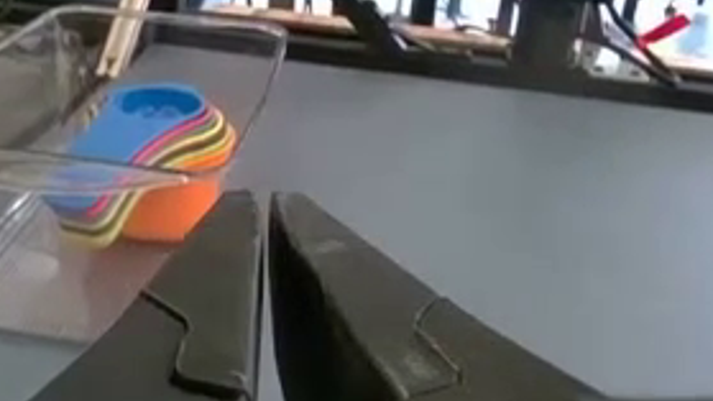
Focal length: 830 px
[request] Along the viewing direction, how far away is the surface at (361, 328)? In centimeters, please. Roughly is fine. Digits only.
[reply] 7
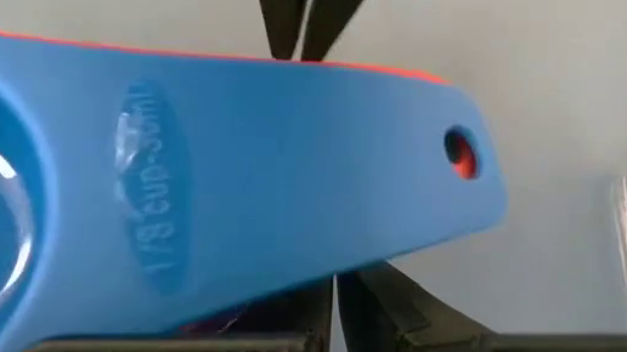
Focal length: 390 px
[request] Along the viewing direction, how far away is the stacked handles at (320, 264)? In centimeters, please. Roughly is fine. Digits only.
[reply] 5
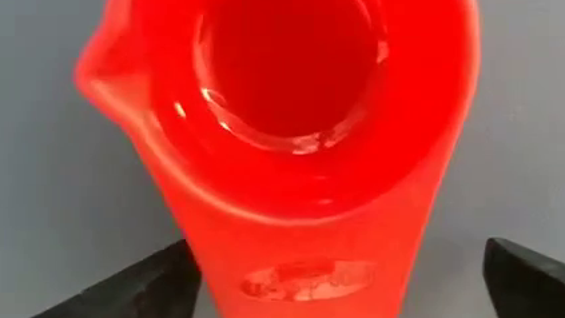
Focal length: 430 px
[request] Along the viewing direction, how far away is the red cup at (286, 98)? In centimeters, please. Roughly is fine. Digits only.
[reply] 9
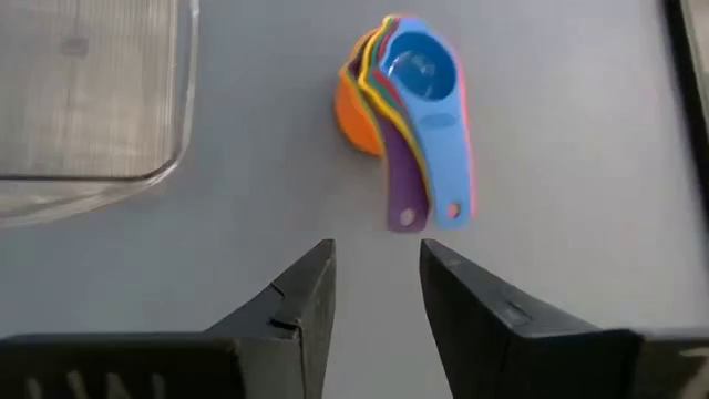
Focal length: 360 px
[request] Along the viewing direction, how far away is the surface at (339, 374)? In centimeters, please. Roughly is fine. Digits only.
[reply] 23
